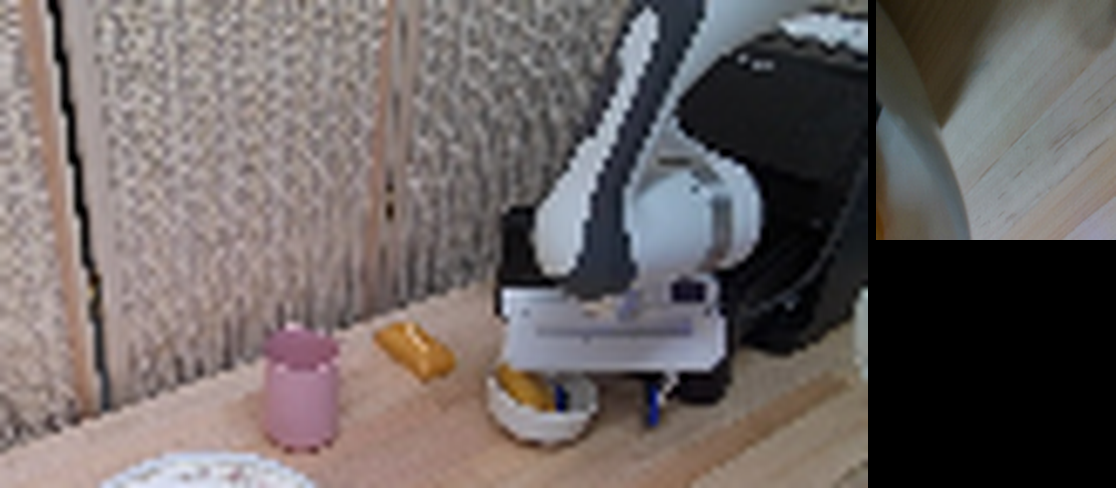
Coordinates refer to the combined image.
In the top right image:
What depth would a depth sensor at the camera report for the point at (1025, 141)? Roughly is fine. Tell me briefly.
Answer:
Maybe 10 cm.
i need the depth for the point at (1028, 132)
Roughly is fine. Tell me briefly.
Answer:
About 10 cm from the camera.
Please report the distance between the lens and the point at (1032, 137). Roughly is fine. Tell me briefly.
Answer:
Close to 10 cm.
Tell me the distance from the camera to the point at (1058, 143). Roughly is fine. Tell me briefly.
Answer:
Looks like 10 cm.
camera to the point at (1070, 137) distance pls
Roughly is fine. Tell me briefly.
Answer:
10 cm.
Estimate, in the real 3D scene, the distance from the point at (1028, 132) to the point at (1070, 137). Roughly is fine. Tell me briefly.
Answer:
About 2 cm.
